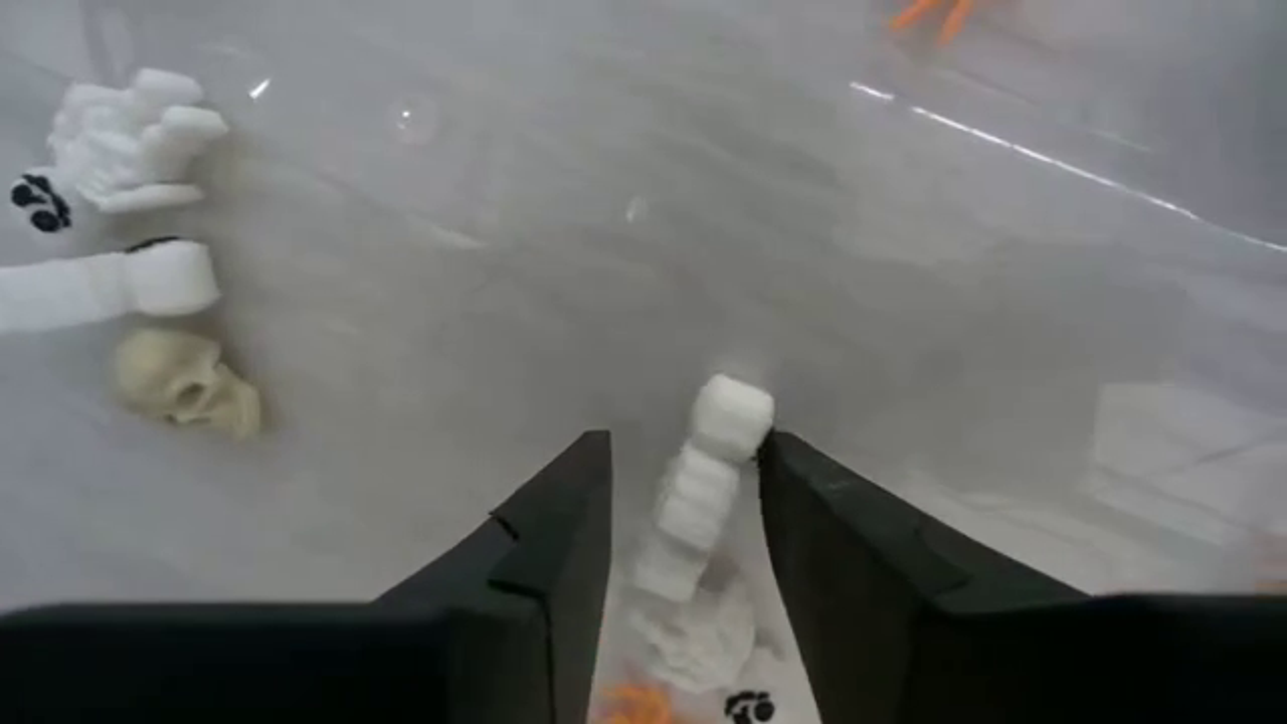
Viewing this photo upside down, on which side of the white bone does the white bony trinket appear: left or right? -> Left
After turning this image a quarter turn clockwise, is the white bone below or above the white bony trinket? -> Above
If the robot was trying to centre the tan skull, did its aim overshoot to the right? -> Yes
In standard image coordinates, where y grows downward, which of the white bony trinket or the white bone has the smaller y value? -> The white bone
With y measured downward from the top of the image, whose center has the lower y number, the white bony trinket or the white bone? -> The white bone
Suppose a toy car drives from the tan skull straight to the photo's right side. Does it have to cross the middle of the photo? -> Yes
